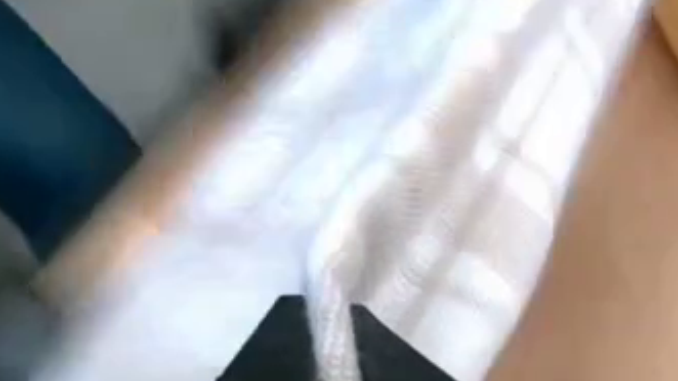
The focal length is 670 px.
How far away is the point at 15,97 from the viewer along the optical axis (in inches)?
25.13

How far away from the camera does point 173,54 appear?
1.50m

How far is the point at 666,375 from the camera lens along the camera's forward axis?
0.33 m

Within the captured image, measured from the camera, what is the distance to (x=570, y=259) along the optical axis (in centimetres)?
35.2

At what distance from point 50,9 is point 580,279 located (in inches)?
59.82

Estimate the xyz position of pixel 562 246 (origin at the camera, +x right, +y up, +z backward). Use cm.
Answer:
(11.3, -2.9, -35.4)

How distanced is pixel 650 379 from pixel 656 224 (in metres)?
0.09

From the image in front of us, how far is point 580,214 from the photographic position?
14.41 inches

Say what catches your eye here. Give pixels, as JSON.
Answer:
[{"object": "cloth", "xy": [425, 201]}]

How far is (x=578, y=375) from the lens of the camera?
0.32 metres

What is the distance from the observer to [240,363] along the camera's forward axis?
3.13 inches

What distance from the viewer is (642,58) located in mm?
435

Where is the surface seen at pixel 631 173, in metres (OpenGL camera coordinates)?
(0.159, 0.009, -0.385)

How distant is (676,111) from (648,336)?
0.15 meters

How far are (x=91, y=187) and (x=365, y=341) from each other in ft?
2.07

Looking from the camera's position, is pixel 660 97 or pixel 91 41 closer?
pixel 660 97

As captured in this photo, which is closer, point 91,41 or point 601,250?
point 601,250
